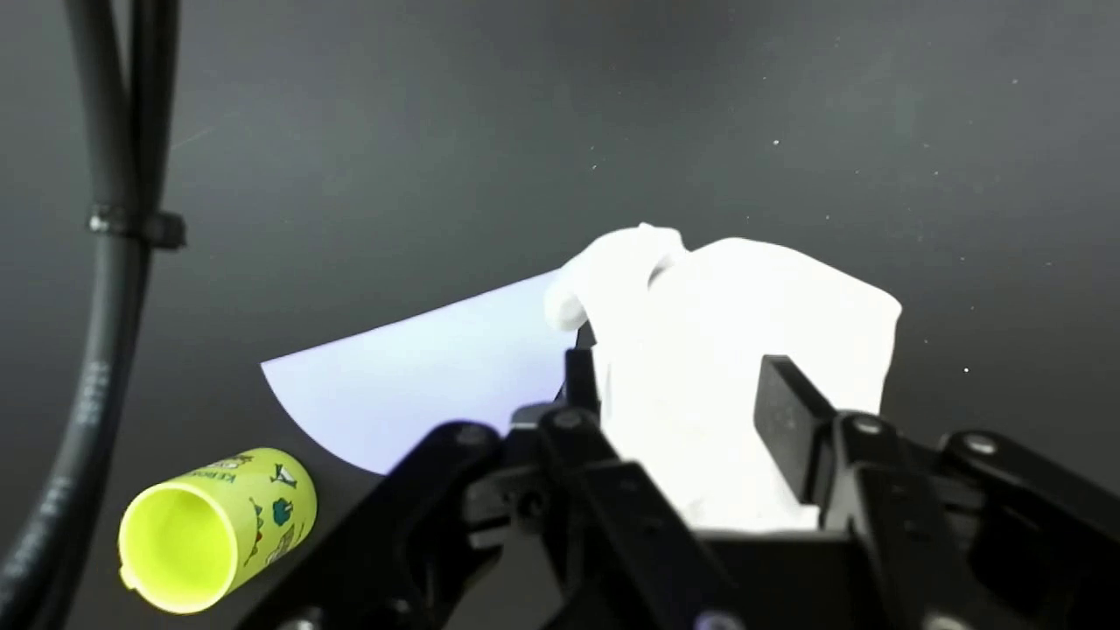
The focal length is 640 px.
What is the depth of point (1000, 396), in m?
0.414
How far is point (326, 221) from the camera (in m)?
0.488
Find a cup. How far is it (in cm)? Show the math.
Pixel: (188, 521)
Edge pixels: (179, 476), (250, 578)
Apparent span = sqrt((250 - 179)**2 + (578 - 476)**2) = 124 px
Actual span ~ 8.2 cm
Distance = focal length * actual span / apparent span = 640 * 8.2 / 124 = 42.3 cm
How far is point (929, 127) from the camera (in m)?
0.411
